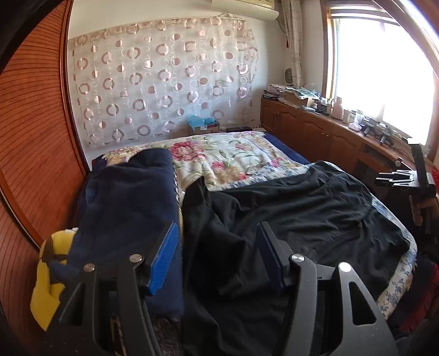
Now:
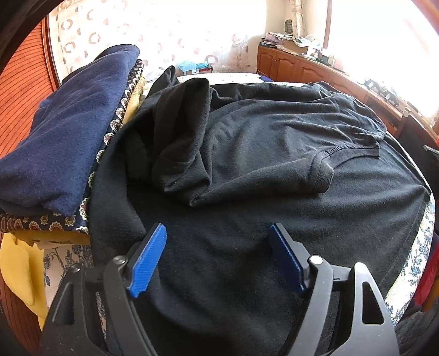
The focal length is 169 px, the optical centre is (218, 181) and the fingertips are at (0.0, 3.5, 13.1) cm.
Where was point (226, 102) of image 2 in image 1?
[246, 212]
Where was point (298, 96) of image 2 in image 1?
[299, 192]
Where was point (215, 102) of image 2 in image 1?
[238, 213]
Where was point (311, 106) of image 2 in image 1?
[309, 203]
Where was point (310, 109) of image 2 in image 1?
[308, 206]
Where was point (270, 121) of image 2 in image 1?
[278, 227]
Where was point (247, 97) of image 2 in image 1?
[261, 205]
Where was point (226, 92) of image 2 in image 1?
[245, 201]
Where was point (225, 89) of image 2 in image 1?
[244, 197]
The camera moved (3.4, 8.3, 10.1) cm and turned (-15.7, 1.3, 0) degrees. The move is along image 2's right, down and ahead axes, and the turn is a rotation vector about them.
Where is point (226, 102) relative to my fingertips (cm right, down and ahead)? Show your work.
In image 1: (246, 212)
Lens distortion: too large to triangulate
Estimated depth ≈ 21.9 cm
Right of the camera ≈ 1.2 cm
Down from the camera ≈ -11.3 cm
From the fingertips = (right, down, depth) - fingertips = (1.2, -11.3, 21.9) - (0.0, 3.5, 13.1) = (1.2, -14.8, 8.8) cm
Would closing now pinch that exact spot? no
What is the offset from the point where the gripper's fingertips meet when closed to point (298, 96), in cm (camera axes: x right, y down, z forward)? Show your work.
In image 1: (299, 192)
Lens distortion: too large to triangulate
Estimated depth ≈ 25.1 cm
Right of the camera ≈ 14.4 cm
Down from the camera ≈ -15.4 cm
From the fingertips = (right, down, depth) - fingertips = (14.4, -15.4, 25.1) - (0.0, 3.5, 13.1) = (14.4, -18.9, 12.0) cm
Would closing now pinch that exact spot? no
